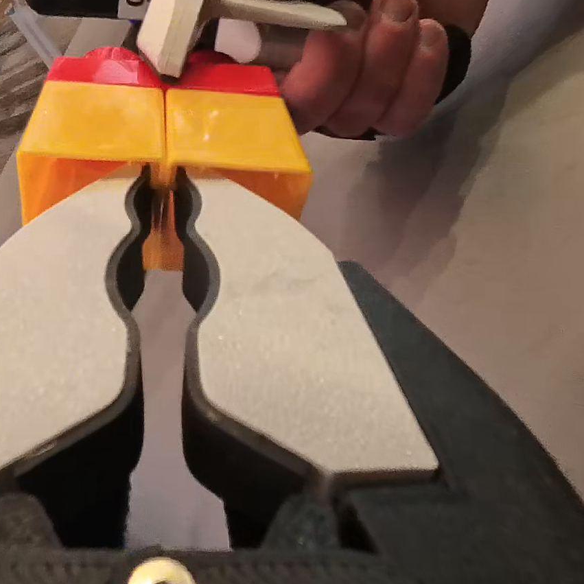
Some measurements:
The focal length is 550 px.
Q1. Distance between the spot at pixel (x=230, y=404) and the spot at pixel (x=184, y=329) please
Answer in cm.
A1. 24.4 centimetres.

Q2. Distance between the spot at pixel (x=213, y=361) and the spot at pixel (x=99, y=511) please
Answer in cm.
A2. 22.7 centimetres.

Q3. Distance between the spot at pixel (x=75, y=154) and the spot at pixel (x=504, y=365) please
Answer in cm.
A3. 17.0 centimetres.

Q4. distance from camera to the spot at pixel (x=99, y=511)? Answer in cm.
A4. 26.7 centimetres.

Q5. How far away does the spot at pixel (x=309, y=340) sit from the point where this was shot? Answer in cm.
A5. 8.4 centimetres.

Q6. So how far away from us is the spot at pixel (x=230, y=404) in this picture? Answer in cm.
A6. 7.3 centimetres.

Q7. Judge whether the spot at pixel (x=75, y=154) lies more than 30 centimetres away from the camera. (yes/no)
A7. No.

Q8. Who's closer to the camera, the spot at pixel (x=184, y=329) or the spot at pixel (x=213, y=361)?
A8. The spot at pixel (x=213, y=361).

